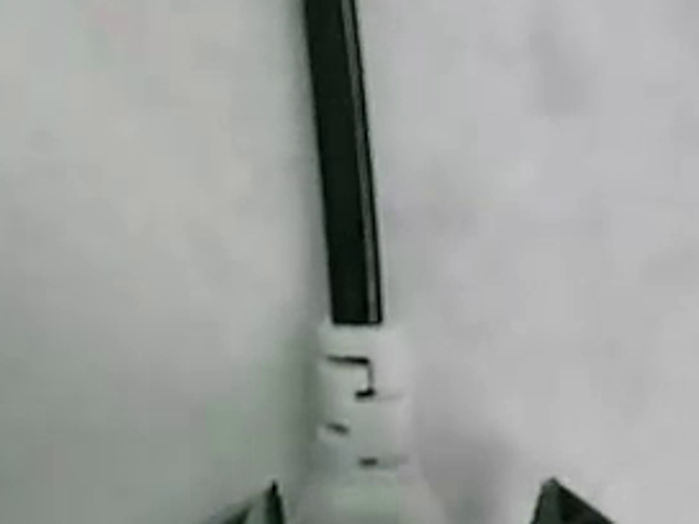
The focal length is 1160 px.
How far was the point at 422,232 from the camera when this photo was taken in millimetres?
120

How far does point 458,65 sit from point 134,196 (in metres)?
0.04

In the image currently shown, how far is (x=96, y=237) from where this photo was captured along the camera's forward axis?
4.70 inches

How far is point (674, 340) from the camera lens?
12.5 cm

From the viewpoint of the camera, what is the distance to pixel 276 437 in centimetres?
12.8

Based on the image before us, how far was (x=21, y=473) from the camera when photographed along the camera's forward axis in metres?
0.13

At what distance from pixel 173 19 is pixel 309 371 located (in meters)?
0.04

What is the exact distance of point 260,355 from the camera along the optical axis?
0.12 meters

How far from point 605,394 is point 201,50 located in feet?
0.19

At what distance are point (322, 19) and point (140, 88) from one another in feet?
0.06

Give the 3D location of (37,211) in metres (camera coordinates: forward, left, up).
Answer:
(0.118, 0.032, 0.005)

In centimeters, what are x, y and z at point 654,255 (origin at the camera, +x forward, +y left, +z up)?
(12.1, -3.2, 0.1)

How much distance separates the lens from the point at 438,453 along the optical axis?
0.425 ft

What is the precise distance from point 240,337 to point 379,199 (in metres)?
0.02

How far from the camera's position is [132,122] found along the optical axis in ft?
0.38

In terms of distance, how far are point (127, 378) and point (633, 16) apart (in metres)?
0.06

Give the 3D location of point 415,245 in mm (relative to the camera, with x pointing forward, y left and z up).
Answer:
(120, -7, 2)

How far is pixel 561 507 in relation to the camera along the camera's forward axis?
11.9 cm
